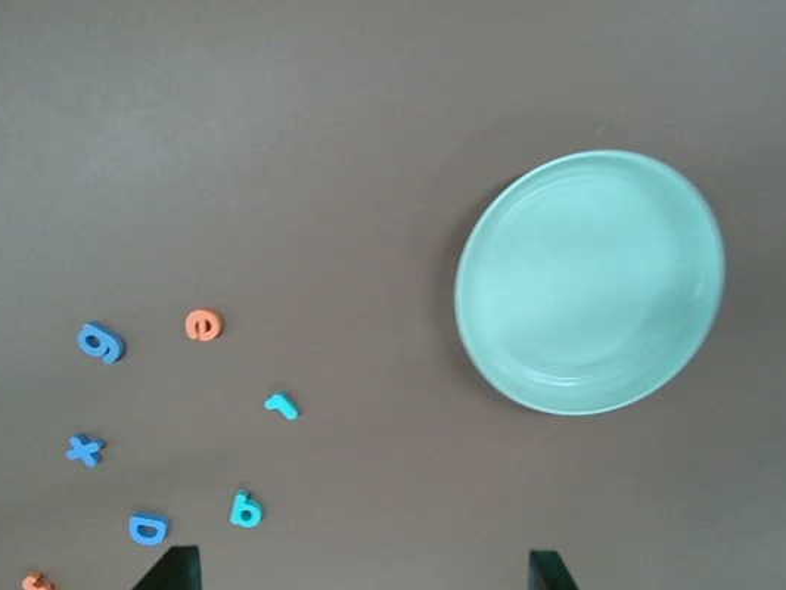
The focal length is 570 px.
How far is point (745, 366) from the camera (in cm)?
46.9
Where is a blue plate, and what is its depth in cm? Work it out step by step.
Location: (589, 294)
Edges: (464, 345), (715, 220)
Span in the image = √((715 − 464)² + (345 − 220)²) = 280 px
Physical span ≈ 20.0 cm
Depth = focal length × physical span / span in the image = 570 × 20.0 / 280 = 40.7 cm
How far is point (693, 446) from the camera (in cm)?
49.4
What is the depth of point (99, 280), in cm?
43.6
